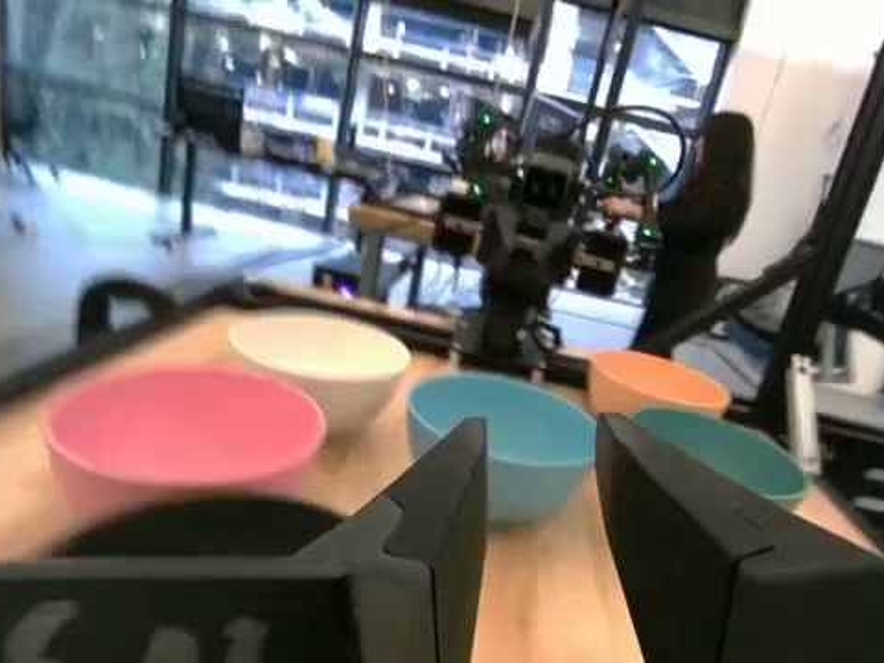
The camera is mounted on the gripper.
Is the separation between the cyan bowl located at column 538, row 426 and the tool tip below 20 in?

Yes

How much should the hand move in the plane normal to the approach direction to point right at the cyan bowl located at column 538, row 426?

Right: 1.3 in, then down: 7.1 in

